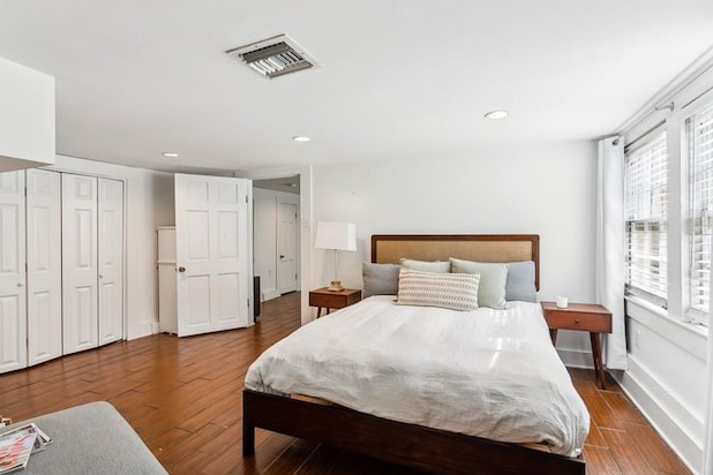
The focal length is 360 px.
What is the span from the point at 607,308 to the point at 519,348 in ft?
5.71

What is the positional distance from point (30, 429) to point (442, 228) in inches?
142

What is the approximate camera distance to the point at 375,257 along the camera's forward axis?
170 inches

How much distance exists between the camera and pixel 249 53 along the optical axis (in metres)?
1.78

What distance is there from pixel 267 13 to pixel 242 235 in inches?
157

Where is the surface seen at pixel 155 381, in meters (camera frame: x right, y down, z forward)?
(-1.83, 1.30, 3.26)

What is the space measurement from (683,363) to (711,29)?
1.83 metres

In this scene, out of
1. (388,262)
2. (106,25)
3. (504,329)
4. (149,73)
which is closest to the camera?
(106,25)

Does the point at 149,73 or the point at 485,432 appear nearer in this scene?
the point at 485,432

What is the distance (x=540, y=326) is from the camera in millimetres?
2556

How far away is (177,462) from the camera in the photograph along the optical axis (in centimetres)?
209

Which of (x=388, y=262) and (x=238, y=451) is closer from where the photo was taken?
(x=238, y=451)

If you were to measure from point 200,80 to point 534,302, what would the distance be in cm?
327

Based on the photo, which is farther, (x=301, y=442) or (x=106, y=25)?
(x=301, y=442)

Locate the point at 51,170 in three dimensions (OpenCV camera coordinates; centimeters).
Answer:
(-323, -71, 380)

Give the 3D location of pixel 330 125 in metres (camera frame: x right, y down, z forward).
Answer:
(-0.22, -0.93, 2.99)

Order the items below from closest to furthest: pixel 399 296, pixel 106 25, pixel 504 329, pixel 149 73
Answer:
pixel 106 25
pixel 149 73
pixel 504 329
pixel 399 296

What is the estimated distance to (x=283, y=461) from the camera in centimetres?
210

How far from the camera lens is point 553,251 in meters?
3.66

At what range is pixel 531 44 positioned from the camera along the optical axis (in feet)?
5.63

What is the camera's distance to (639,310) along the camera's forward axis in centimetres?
286

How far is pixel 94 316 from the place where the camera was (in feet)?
13.9

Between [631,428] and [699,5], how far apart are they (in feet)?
8.10
